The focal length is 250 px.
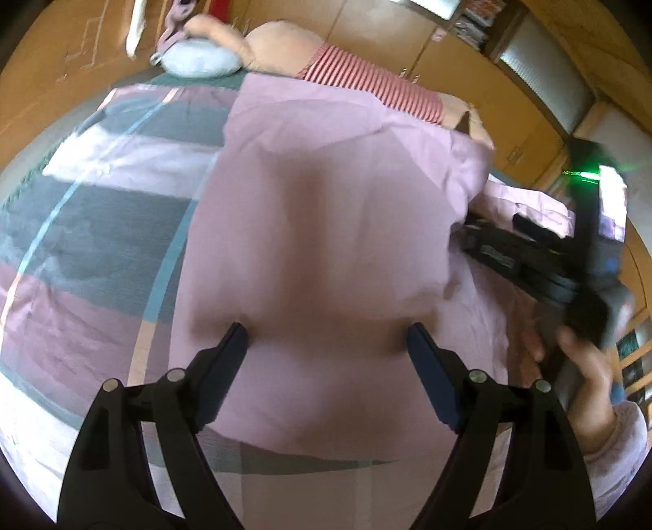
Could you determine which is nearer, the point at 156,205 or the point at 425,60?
the point at 156,205

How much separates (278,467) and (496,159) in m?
1.498

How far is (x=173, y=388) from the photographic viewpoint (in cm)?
6.3

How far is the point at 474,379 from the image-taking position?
6.9cm

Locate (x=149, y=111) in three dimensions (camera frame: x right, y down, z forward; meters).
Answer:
(-0.347, -0.289, 0.333)

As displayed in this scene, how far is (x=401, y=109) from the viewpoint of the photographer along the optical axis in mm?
724

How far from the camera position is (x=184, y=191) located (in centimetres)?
26.4

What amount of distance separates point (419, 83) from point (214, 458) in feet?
4.091

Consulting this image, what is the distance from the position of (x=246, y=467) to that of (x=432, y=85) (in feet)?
4.139

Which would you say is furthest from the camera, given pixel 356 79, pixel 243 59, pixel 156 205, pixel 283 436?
pixel 356 79

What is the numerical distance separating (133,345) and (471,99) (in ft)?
4.423

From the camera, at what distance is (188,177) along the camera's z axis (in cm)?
27.9

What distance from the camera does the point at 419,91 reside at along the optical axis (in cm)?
71.1

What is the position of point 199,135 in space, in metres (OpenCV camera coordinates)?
(-0.208, -0.203, 0.336)

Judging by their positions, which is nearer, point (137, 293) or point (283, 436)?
point (283, 436)

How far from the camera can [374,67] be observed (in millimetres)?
683

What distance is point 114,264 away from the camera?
0.594 feet
